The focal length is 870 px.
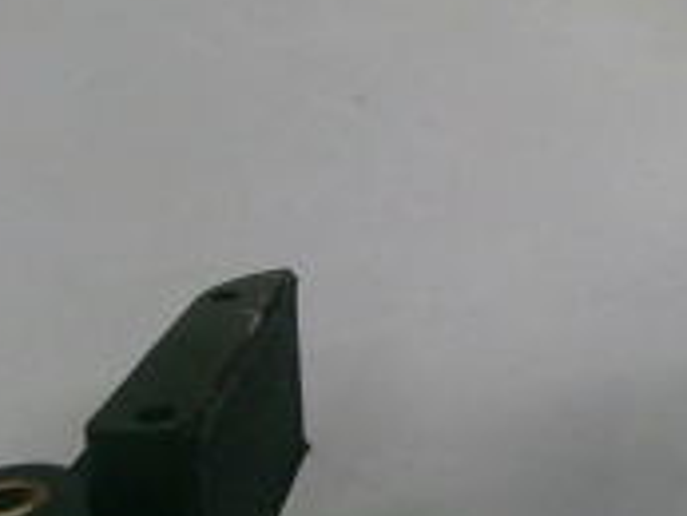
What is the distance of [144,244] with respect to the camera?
0.15 meters

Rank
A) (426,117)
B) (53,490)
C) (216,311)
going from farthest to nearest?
1. (426,117)
2. (216,311)
3. (53,490)

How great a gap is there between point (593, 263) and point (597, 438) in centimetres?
3.4

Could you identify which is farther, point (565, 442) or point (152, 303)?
point (152, 303)

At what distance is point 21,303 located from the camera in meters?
0.15

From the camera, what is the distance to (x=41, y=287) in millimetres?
148

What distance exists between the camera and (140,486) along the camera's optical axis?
0.07 m

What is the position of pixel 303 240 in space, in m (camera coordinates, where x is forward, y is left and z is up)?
(0.152, 0.006, 0.003)

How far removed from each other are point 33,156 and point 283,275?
88 millimetres

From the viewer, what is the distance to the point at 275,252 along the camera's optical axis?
0.494ft

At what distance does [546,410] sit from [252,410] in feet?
0.20

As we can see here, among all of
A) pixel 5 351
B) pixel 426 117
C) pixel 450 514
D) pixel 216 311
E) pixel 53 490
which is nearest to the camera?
pixel 53 490

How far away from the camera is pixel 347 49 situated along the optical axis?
0.606 ft

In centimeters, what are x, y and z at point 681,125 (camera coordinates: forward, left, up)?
(16.7, -6.8, 2.7)

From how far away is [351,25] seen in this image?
19.0cm

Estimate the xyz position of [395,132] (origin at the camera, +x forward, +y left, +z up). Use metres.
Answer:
(0.168, -0.011, 0.024)

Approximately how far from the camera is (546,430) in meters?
0.13

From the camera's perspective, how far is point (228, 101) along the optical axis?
17.5cm

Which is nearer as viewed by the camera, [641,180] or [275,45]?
[641,180]

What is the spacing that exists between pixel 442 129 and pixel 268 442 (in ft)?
0.31

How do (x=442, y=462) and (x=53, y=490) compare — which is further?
(x=442, y=462)
